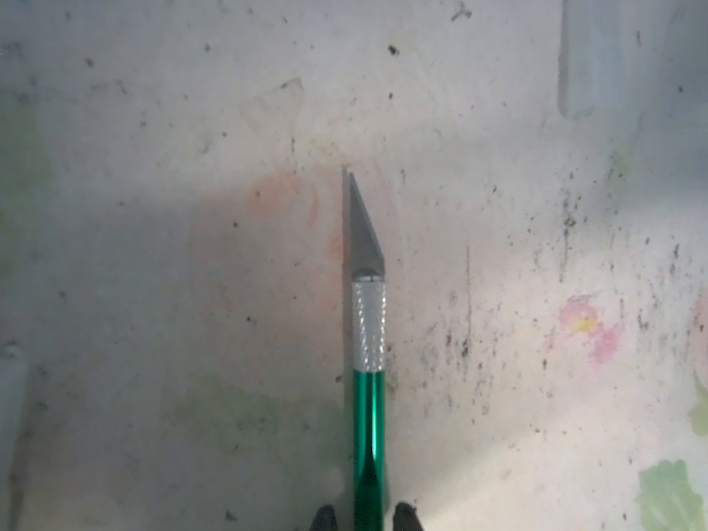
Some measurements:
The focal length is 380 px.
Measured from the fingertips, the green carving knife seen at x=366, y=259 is 2.3 inches away.
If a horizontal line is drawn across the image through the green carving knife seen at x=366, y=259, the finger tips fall below it.
